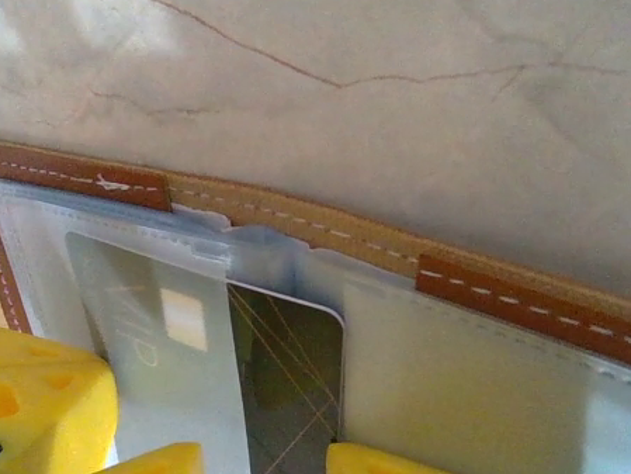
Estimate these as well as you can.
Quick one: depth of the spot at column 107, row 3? about 8.0 cm
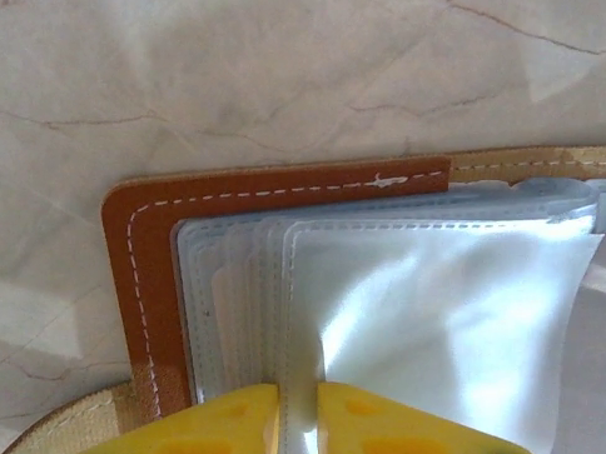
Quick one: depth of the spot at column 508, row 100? about 8.5 cm
